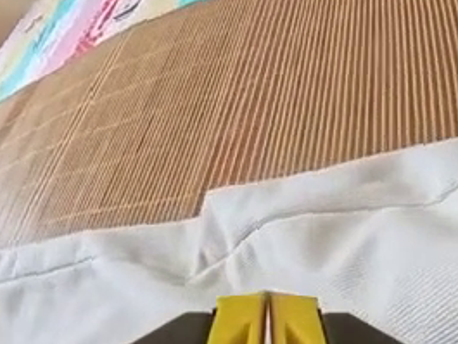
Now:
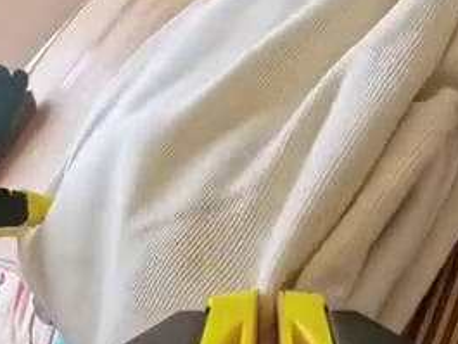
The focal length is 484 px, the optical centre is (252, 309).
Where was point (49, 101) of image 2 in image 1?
out of view
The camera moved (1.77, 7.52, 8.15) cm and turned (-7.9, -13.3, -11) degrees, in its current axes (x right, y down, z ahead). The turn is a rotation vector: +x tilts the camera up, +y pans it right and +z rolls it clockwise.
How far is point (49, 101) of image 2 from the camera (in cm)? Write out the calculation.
Match in image 1: out of view, so can't triangulate
Depth ≈ 93.6 cm
